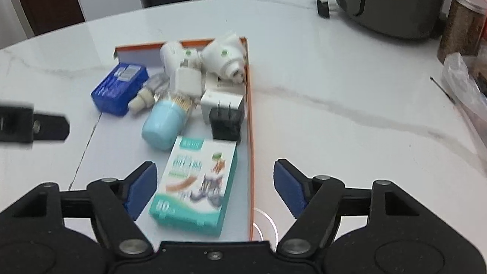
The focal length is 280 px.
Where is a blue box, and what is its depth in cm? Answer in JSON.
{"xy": [119, 88], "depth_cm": 39.2}
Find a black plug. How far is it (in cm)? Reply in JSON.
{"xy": [226, 123], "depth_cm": 33.5}
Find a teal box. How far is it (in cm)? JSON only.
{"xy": [195, 185], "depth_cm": 26.8}
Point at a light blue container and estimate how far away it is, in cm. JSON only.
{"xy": [163, 123], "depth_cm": 32.4}
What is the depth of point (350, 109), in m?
0.36
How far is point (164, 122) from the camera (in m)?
0.32
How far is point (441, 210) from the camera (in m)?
0.23
